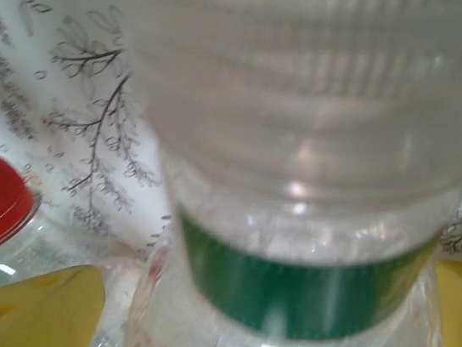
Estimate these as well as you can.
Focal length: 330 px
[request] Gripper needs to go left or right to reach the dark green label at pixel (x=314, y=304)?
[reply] right
